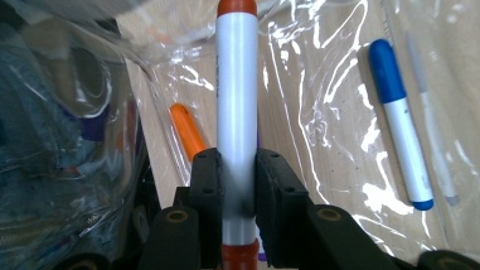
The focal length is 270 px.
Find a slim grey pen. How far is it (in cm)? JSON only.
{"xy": [430, 126], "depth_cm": 21.6}
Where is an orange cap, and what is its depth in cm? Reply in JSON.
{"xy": [189, 133], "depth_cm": 21.7}
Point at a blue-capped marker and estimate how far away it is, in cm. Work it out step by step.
Position in the image: (401, 124)
Opposite edges: (377, 41), (424, 210)
Size in pixels = √((424 − 377)² + (210 − 41)²) = 175 px
Actual size ≈ 13.4 cm
Depth = focal length × actual size ÷ size in pixels = 270 × 13.4 ÷ 175 = 20.7 cm
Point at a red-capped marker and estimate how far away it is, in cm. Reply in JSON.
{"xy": [236, 95], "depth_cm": 11.0}
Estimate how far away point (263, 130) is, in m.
0.225
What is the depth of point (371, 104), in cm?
21.6
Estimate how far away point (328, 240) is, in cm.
6.5
